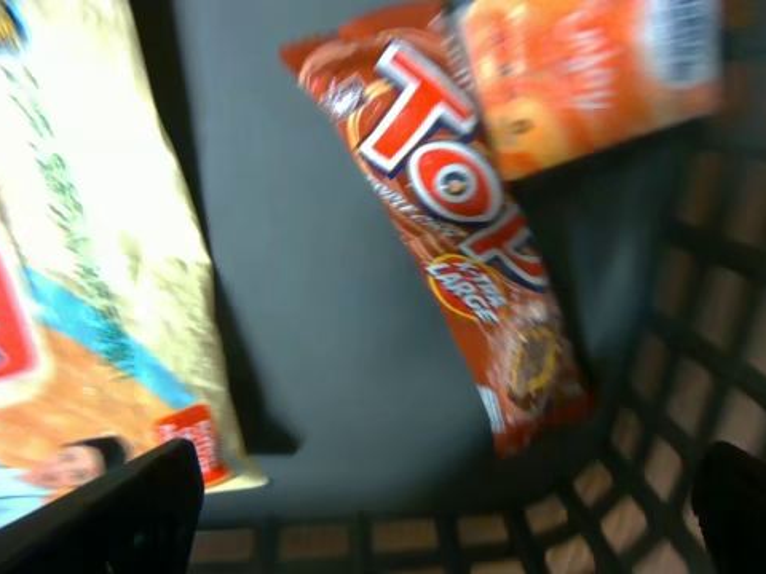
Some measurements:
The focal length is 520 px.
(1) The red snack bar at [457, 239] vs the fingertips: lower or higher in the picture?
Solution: higher
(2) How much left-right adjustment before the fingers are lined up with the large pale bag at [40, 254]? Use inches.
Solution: left: 4.7 inches
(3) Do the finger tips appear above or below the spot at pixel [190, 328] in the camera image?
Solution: below
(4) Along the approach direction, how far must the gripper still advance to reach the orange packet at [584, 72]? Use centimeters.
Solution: 9.7 centimeters
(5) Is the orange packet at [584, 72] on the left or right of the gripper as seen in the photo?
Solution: right
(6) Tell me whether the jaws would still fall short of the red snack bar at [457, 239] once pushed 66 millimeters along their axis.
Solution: yes
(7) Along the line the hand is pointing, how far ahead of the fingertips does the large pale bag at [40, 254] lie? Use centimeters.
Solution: 6.9 centimeters
